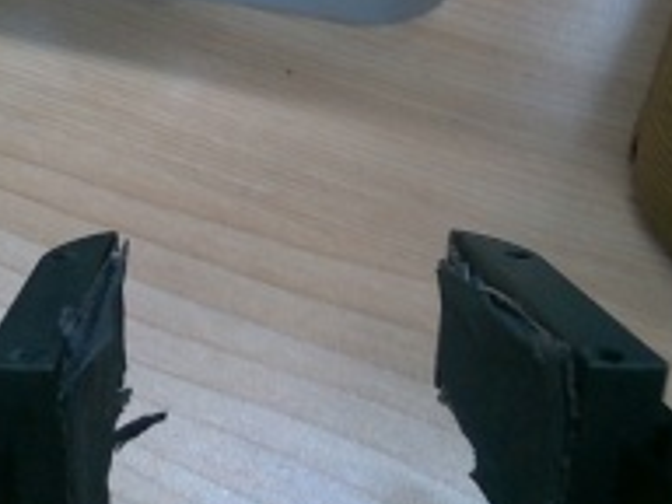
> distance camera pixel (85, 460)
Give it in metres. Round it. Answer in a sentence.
That's 0.07 m.
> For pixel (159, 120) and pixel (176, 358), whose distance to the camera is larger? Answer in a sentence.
Pixel (159, 120) is the more distant one.
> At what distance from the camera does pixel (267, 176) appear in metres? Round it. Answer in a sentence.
I'd estimate 0.19 m.
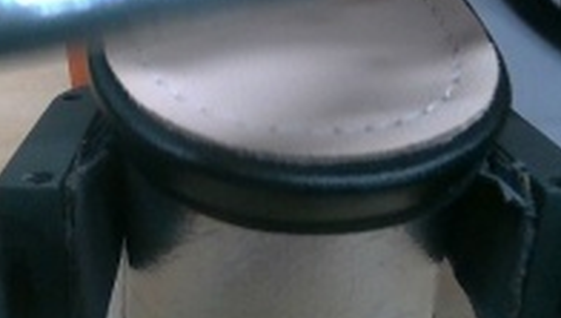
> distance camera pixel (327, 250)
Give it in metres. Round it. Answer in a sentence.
That's 0.08 m.
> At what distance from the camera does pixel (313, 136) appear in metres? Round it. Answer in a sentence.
I'd estimate 0.08 m.
